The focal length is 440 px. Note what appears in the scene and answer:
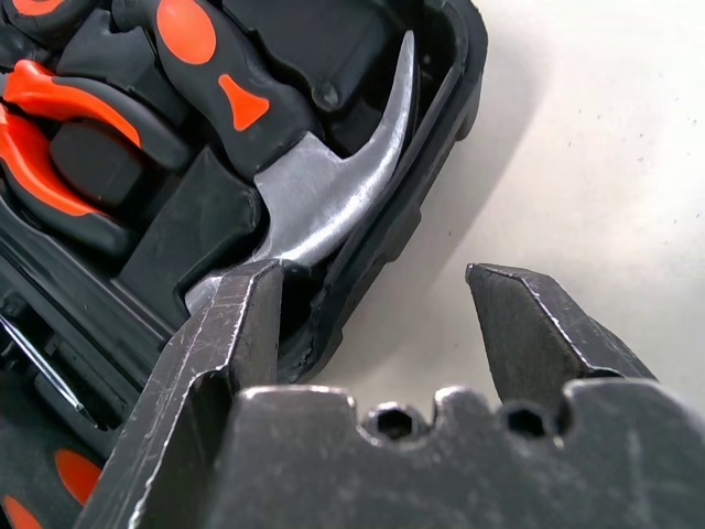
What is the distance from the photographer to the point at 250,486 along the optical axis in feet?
0.165

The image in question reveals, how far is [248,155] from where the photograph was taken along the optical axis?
5.09 inches

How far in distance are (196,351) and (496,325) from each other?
6.2 cm

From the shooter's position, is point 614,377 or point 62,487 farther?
point 62,487

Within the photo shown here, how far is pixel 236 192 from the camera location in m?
0.131

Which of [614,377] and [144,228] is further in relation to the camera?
[144,228]

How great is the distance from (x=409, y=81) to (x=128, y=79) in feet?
0.313

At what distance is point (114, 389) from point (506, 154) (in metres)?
0.147

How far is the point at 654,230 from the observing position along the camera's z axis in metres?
0.119

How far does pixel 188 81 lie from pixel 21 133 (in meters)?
0.067

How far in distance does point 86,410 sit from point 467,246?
5.30 inches

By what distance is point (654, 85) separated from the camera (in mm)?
125

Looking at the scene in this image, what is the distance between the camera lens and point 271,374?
0.091m

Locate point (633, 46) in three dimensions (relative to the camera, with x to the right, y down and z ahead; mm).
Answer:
(85, -65, 128)

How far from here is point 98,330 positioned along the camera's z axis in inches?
5.52

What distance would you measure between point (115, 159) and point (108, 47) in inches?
1.58

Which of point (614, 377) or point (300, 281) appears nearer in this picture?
point (614, 377)

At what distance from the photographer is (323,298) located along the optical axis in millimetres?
113

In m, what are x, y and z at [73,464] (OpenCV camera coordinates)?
(-0.087, 0.064, 0.137)

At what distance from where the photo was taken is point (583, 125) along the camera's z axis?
0.130 m

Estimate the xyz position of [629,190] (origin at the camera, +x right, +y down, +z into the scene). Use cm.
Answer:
(8.1, -2.1, 12.3)
